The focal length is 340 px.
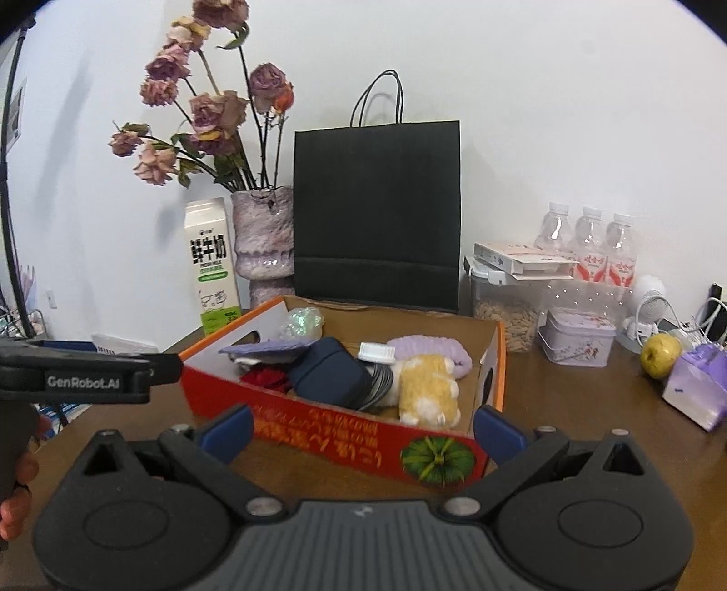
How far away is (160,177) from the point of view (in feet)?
1.315

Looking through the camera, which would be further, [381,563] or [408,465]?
[408,465]

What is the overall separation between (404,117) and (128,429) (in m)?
0.608

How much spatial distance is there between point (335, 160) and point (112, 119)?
0.764m

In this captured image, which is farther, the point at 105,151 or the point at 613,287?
the point at 105,151

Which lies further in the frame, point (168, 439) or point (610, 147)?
point (610, 147)

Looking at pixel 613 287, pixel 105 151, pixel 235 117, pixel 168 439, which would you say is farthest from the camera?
pixel 105 151

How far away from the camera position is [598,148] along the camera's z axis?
15.84 inches

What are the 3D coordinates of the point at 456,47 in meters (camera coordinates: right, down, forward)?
(0.151, -0.464, 0.402)

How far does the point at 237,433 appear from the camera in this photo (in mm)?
111

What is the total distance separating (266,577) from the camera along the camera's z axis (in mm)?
38

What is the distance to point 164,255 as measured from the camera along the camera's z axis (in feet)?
2.367

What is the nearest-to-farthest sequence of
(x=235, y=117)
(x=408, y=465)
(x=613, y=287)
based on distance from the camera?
1. (x=408, y=465)
2. (x=235, y=117)
3. (x=613, y=287)

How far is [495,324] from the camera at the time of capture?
408mm

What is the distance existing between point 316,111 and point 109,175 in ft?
2.152

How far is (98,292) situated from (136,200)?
0.402m

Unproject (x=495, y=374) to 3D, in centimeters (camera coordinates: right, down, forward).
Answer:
(12.5, 4.5, 30.5)

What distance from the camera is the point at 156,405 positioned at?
14.33 inches

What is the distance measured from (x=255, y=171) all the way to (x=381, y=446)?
537mm

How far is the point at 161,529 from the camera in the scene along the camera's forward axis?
0.043 metres

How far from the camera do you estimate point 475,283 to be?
0.444 meters

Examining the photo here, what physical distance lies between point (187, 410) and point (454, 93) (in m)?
0.606

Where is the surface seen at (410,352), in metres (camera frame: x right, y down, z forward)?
(0.052, 0.029, 0.393)
